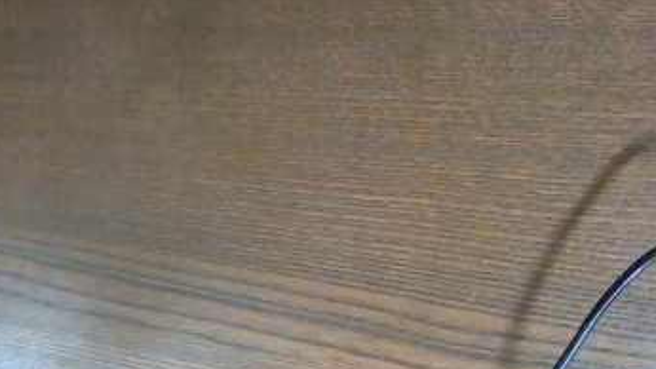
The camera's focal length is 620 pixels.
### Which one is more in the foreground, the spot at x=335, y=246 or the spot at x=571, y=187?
The spot at x=571, y=187.

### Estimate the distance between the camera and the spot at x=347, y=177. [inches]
It's 9.8 in away.

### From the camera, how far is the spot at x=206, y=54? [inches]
It's roughly 10.6 in from the lens.

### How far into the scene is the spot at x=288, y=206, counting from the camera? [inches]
The depth is 10.3 in.

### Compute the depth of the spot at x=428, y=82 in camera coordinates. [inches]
9.2 in.

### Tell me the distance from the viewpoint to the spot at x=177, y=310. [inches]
11.3 in.

